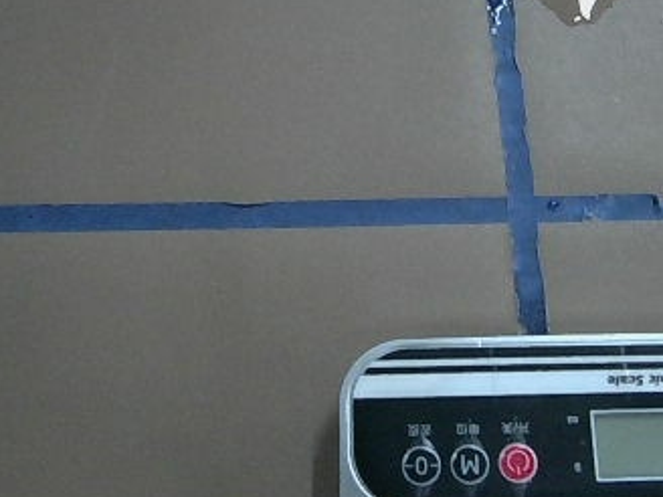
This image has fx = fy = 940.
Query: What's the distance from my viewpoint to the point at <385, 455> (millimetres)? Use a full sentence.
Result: The camera sees the point at <385, 455> at a depth of 283 mm.
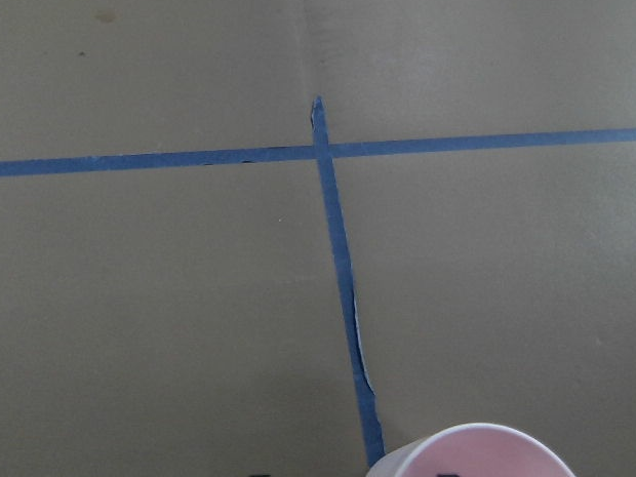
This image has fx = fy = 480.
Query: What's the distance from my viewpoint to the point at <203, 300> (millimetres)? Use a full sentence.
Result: The camera sees the point at <203, 300> at a depth of 255 mm.
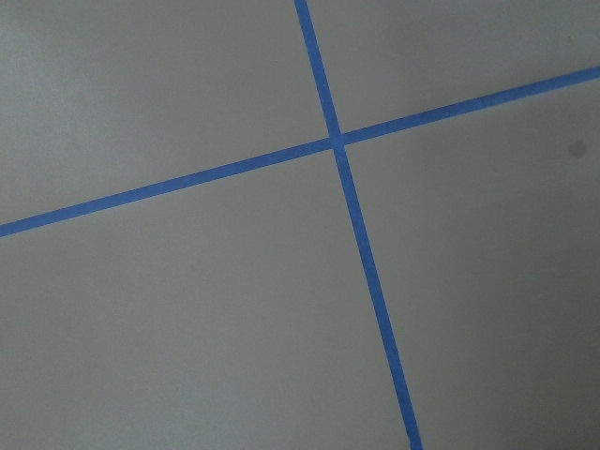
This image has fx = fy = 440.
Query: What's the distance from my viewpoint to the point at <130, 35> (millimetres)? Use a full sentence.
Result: The camera sees the point at <130, 35> at a depth of 372 mm.
